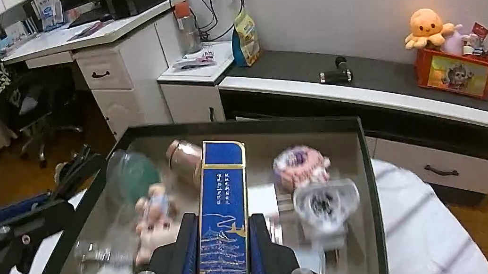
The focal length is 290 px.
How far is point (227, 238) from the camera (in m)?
0.10
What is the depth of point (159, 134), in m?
0.35
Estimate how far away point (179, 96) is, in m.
1.27
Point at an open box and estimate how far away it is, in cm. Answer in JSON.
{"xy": [372, 205], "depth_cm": 21.5}
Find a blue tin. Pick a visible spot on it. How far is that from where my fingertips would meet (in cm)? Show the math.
Where the fingertips would meet: at (223, 230), depth ≈ 12.9 cm
Blue tin: at (222, 233), depth ≈ 10.7 cm
Ahead = object depth - fingertip depth = 10.7 - 12.9 = -2.2 cm
Right of the fingertips ≈ -0.1 cm
Down from the fingertips ≈ -0.5 cm
Total distance = sqrt(ahead^2 + right^2 + down^2) = sqrt((-2.2)^2 + (-0.1)^2 + (-0.5)^2) = 2.3 cm
